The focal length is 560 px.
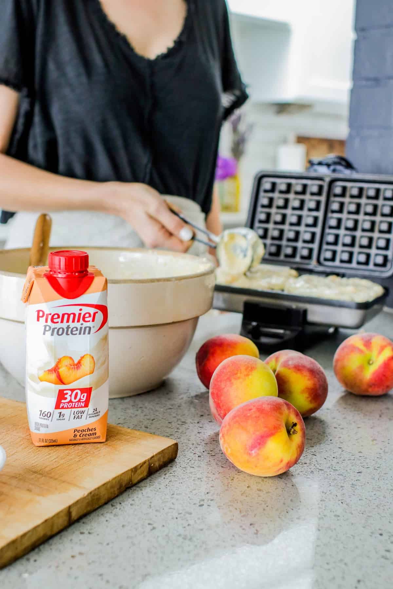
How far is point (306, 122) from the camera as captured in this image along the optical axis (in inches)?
158

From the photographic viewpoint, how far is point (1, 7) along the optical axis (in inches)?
45.3

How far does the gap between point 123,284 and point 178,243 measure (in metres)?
0.52

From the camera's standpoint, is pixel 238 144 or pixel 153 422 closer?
pixel 153 422

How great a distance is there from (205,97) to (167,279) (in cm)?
87

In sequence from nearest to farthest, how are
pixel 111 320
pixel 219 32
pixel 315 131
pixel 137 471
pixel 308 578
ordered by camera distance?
1. pixel 308 578
2. pixel 137 471
3. pixel 111 320
4. pixel 219 32
5. pixel 315 131

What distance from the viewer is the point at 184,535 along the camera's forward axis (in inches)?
18.5

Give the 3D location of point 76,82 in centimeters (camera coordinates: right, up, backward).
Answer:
(-27, 47, -124)

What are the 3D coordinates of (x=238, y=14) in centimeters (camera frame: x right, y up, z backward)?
(22, 148, -294)

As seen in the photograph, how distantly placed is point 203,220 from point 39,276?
1063 mm

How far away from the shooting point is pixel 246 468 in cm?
55

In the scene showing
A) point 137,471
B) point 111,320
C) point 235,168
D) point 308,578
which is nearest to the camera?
point 308,578

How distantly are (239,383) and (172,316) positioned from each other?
0.14 m

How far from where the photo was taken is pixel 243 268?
1198 millimetres

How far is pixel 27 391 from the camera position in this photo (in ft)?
1.83

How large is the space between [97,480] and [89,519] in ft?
0.12

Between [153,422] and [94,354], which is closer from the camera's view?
[94,354]

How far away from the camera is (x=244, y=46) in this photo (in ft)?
11.0

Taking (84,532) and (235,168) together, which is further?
(235,168)

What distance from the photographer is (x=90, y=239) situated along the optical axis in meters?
1.33

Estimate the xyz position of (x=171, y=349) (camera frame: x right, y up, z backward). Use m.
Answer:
(-0.03, -0.08, -0.76)

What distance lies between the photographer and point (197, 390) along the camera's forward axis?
0.83 m

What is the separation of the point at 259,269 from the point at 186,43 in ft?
1.94
